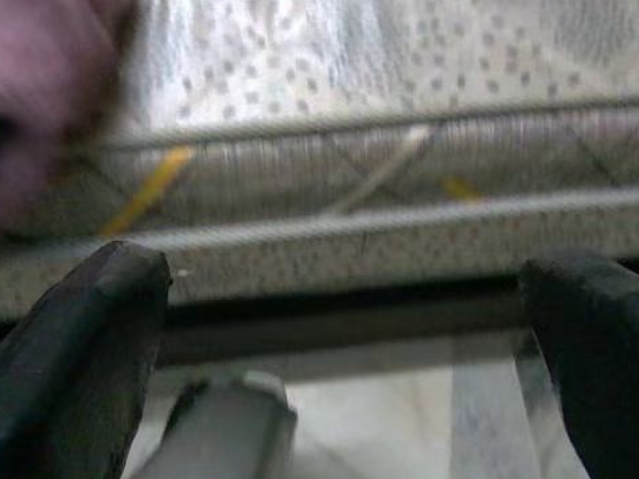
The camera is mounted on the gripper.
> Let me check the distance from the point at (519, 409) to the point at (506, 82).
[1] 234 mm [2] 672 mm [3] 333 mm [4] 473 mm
[4] 473 mm
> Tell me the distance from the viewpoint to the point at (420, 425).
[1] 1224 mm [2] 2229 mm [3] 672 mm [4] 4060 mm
[3] 672 mm
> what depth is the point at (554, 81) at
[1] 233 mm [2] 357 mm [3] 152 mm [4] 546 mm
[2] 357 mm
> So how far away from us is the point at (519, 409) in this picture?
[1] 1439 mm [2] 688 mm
[2] 688 mm
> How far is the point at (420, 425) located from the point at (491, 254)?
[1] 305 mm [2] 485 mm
[1] 305 mm
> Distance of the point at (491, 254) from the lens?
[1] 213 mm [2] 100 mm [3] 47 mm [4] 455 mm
[4] 455 mm
